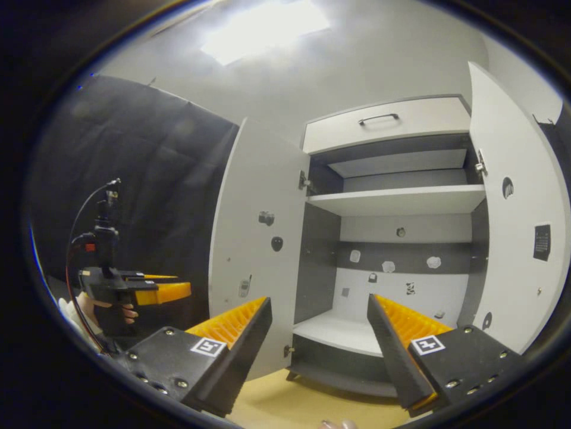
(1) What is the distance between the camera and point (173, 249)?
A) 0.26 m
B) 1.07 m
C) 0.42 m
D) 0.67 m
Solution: D
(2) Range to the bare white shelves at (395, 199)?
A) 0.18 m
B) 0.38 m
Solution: B
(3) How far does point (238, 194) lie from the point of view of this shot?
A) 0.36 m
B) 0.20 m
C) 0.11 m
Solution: A
